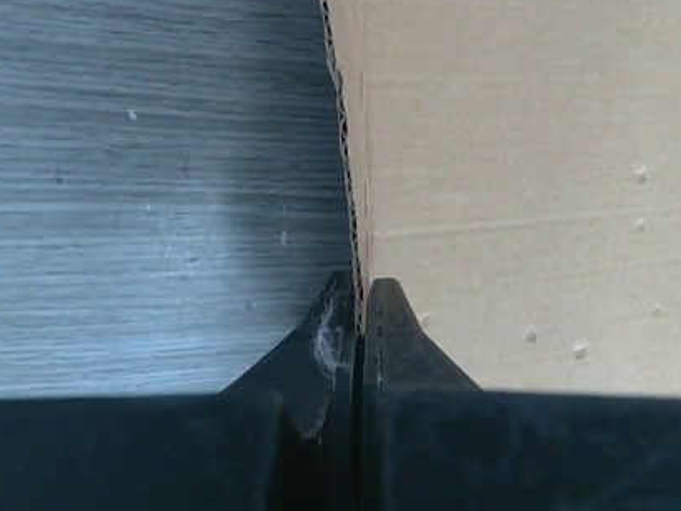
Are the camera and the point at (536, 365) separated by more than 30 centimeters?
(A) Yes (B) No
B

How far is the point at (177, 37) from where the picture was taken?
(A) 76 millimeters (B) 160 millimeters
B

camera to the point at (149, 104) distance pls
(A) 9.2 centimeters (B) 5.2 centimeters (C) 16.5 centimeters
C

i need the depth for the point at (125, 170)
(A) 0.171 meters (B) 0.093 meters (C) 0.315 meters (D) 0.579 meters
A

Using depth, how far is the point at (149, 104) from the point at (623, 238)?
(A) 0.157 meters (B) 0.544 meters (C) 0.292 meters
A

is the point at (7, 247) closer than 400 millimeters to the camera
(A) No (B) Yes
B

